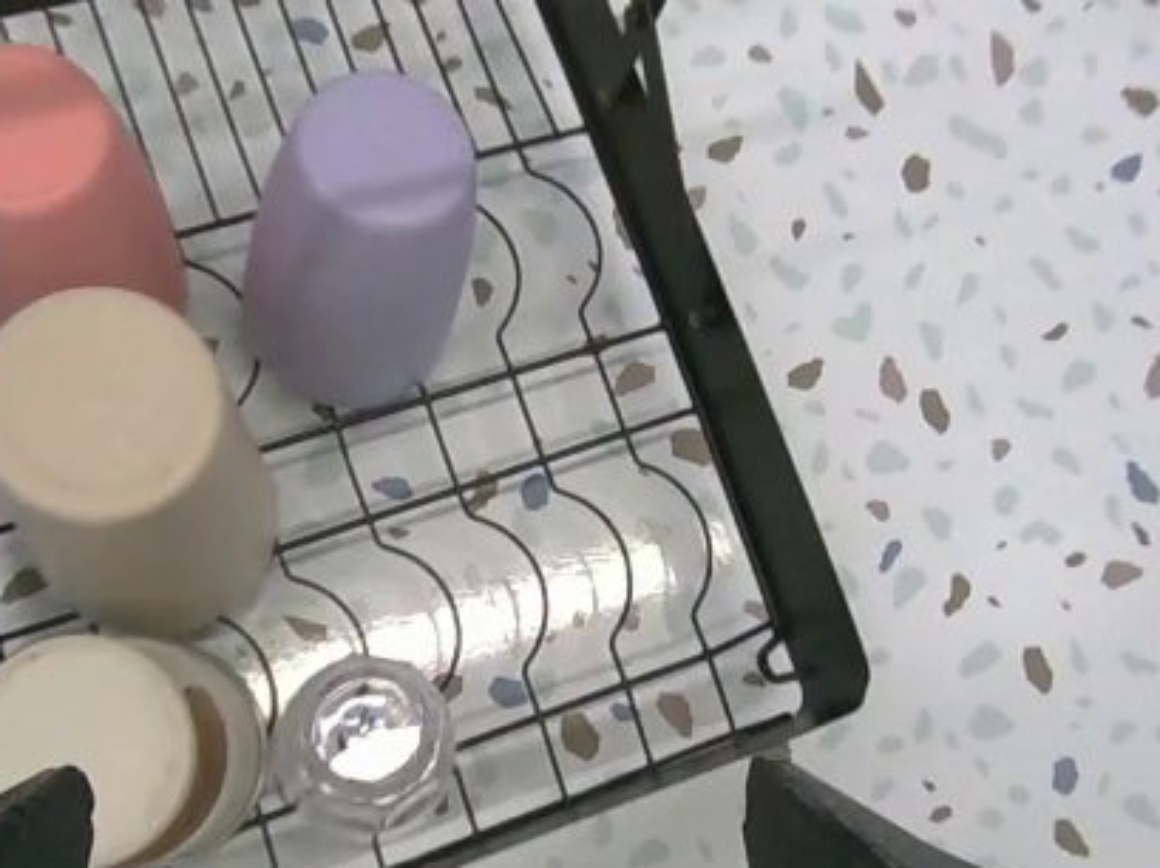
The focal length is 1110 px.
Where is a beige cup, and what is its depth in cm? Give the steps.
Location: (117, 449)
Opposite edges: (19, 514), (234, 406)
Size in the image = √((234 − 19)² + (514 − 406)²) = 241 px
Actual size ≈ 5.8 cm
Depth = focal length × actual size ÷ size in the image = 1110 × 5.8 ÷ 241 = 26.7 cm
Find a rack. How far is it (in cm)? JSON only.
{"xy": [571, 531], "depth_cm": 44.4}
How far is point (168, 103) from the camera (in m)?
0.444
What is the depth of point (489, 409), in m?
0.444
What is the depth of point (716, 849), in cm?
43.3
